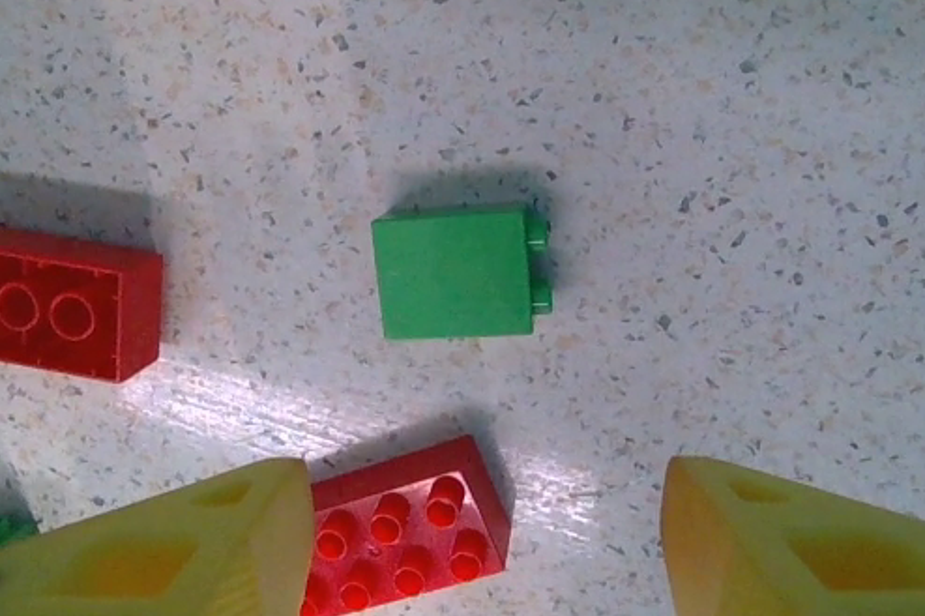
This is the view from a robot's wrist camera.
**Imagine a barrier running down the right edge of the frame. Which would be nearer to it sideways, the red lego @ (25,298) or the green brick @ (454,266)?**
the green brick

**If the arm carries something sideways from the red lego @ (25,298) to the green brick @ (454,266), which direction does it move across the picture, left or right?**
right

